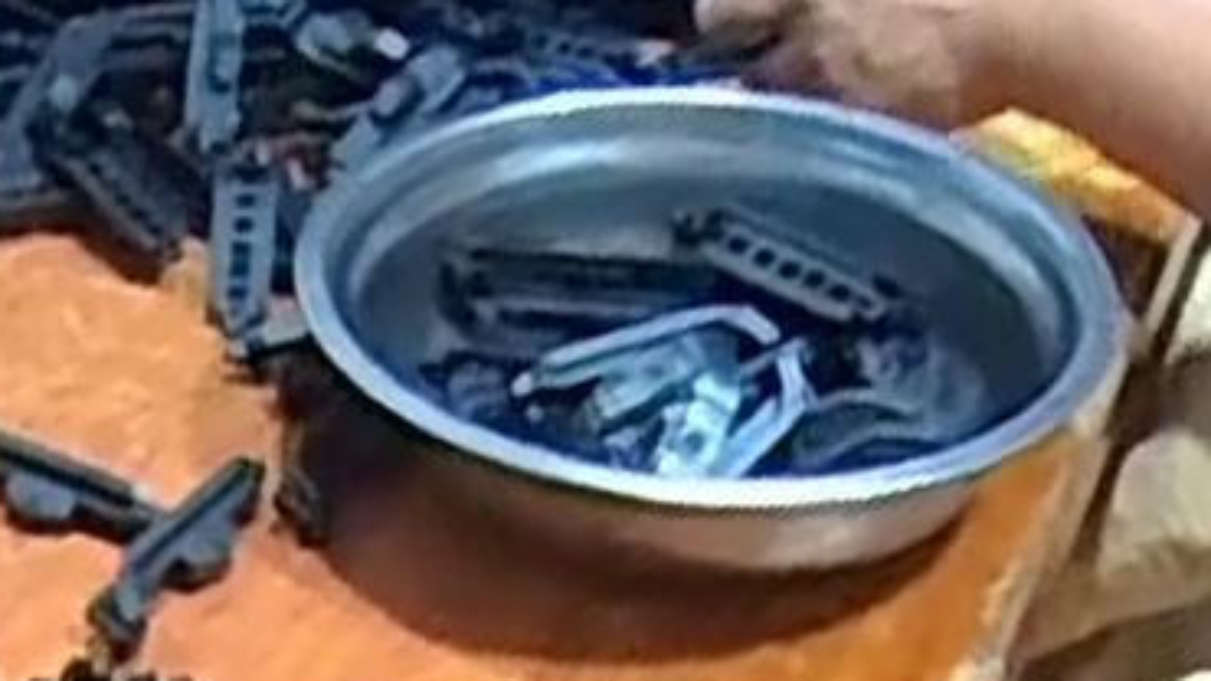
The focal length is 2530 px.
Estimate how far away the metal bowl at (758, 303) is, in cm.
68.3
